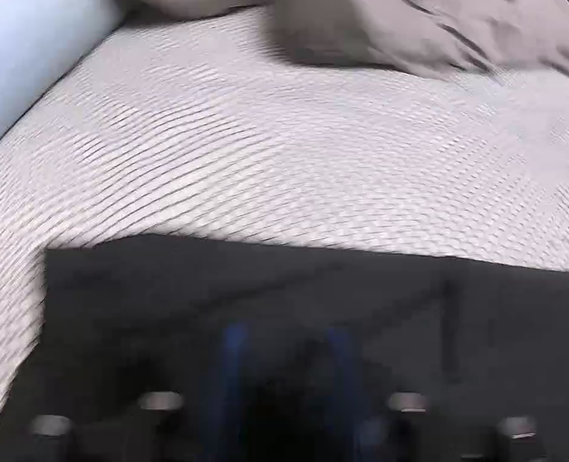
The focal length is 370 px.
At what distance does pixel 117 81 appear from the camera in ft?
1.252

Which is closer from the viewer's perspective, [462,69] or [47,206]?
[47,206]

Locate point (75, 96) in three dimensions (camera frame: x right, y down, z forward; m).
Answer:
(-0.241, -0.157, 0.362)

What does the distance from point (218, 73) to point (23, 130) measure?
0.229 metres

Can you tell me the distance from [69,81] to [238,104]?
0.229 metres

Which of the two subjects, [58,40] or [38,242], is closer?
[38,242]

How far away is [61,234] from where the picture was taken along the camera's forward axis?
25.0 centimetres

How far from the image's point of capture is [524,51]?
488mm

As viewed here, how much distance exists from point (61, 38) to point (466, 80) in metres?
0.522

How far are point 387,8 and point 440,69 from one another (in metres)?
0.112

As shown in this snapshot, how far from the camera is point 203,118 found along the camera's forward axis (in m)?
0.344

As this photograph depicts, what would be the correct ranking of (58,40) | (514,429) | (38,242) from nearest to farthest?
(514,429), (38,242), (58,40)

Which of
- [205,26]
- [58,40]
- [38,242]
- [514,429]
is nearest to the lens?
[514,429]

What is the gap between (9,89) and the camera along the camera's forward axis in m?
0.292

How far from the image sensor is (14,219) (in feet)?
0.826

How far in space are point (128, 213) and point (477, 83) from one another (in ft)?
1.508

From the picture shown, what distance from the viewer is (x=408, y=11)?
16.36 inches

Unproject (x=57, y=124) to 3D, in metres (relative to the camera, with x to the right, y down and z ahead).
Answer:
(-0.240, -0.114, 0.330)

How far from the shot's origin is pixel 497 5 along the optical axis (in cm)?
46.1

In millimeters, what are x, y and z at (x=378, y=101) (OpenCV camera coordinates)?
(101, -141, 377)

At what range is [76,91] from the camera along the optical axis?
0.366m

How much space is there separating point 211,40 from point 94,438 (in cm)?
49.2

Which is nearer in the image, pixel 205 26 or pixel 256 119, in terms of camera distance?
pixel 256 119
